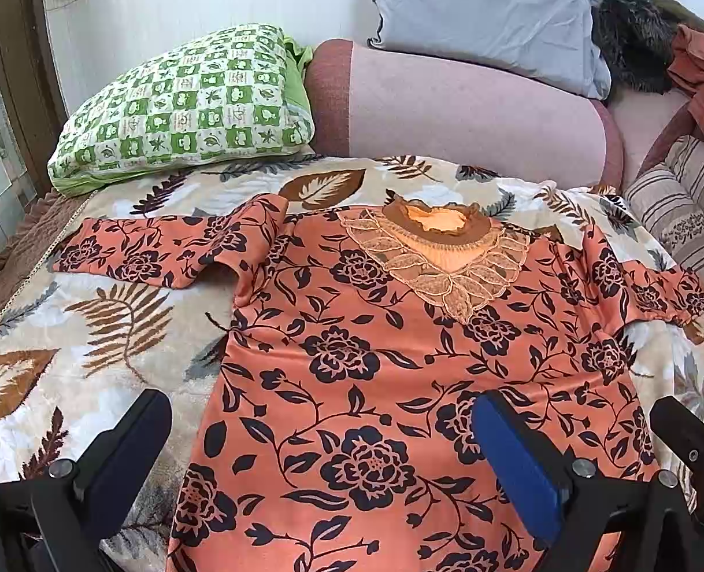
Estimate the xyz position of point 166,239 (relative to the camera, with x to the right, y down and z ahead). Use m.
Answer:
(-0.256, -0.065, 0.441)

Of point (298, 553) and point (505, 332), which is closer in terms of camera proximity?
point (298, 553)

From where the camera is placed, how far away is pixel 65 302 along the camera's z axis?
1.161 ft

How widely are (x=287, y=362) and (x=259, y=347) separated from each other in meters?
0.033

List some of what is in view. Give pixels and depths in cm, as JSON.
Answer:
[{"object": "leaf-print blanket", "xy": [78, 355], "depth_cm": 30.0}]

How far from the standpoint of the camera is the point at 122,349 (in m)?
0.312

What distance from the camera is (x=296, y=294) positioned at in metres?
0.380

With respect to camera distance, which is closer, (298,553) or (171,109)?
(298,553)

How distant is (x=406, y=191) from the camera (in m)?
0.581

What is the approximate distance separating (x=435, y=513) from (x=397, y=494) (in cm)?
3.6

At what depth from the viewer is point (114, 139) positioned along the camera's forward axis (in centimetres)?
47.2

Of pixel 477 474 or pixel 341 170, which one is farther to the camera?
pixel 341 170

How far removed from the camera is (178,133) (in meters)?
0.508

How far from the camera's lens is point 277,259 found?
42.0cm

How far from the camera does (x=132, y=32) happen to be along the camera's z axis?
69.5cm

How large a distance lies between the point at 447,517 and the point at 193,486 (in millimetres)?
206

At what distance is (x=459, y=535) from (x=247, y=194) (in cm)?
53.3

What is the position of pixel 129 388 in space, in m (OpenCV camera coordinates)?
(-0.207, 0.097, 0.276)
